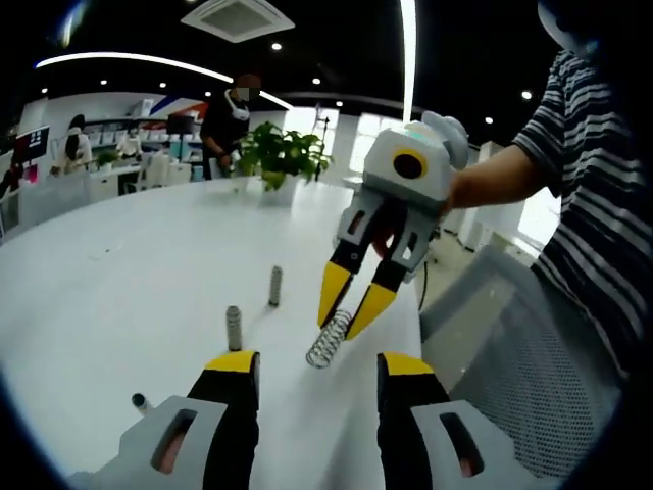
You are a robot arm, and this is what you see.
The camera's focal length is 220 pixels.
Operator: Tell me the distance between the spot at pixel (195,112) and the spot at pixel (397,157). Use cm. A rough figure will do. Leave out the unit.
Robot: 579
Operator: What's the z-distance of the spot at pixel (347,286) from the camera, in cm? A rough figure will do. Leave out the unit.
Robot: 16
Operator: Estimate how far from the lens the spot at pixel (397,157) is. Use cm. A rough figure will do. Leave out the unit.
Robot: 15
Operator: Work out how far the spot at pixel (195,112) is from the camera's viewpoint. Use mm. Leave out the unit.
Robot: 3714
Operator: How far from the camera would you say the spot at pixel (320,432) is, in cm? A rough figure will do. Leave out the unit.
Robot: 14
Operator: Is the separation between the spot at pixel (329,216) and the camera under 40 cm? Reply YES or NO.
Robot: NO
